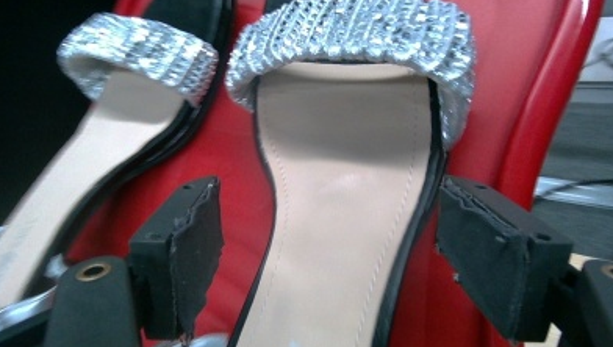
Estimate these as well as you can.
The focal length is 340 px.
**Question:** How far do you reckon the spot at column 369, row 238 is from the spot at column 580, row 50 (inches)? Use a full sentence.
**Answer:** The real-world distance between the spot at column 369, row 238 and the spot at column 580, row 50 is approximately 4.2in.

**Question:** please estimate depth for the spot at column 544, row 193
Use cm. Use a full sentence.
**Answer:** Seen from the camera, the spot at column 544, row 193 lies at a depth of 120.3cm.

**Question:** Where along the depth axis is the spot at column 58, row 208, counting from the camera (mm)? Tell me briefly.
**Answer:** The spot at column 58, row 208 sits 182mm from the camera.

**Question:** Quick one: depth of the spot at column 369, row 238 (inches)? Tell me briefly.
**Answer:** The spot at column 369, row 238 sits 5.0in from the camera.

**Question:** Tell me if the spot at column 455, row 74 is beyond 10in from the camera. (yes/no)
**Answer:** No

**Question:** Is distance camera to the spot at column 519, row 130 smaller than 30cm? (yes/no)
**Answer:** Yes

